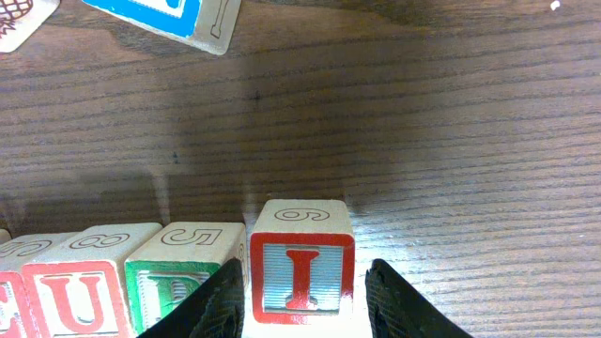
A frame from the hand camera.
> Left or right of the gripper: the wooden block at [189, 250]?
Relative to the end effector, the wooden block at [189, 250] falls on the left.
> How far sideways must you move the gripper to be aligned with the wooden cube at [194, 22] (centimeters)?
Taken left-right from the claw, the wooden cube at [194, 22] is located 2.6 centimetres to the left.
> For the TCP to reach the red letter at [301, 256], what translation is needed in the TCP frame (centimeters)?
For the tool tip to get to the red letter at [301, 256], move it 0.1 centimetres to the right, 1.2 centimetres up and 0.4 centimetres back.
